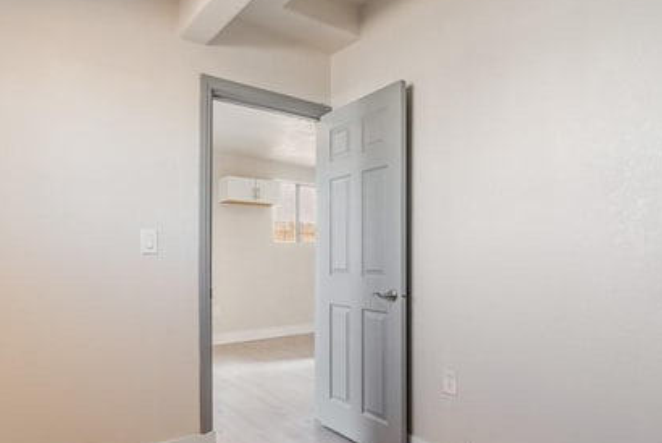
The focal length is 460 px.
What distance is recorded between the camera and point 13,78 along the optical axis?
2.17 meters

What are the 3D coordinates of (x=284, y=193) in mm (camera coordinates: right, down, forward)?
(-652, -397, 6801)

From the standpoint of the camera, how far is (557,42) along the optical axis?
1834 millimetres

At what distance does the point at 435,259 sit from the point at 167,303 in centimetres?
143

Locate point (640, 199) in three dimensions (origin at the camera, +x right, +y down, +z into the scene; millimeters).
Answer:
(1082, -74, 1541)

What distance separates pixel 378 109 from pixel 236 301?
4258 millimetres

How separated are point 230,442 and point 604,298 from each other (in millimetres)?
2212

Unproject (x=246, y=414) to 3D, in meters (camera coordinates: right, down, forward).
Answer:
(-0.59, 1.36, 3.21)

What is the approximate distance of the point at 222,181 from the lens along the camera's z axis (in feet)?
19.8

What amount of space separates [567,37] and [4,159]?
2432mm

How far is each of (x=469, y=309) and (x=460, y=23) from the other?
4.51ft

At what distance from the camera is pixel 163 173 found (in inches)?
98.9

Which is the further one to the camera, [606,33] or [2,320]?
[2,320]

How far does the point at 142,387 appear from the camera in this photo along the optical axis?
239cm

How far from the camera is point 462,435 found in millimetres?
2110

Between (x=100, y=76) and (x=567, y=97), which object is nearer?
(x=567, y=97)

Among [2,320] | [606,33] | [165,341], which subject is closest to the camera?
[606,33]

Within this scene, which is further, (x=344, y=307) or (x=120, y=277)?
(x=344, y=307)

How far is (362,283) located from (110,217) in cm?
136

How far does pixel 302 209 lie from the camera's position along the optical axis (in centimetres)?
701

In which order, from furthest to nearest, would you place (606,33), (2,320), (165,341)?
(165,341) > (2,320) > (606,33)

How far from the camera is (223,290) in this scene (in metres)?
6.05

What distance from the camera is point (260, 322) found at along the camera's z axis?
20.8 feet
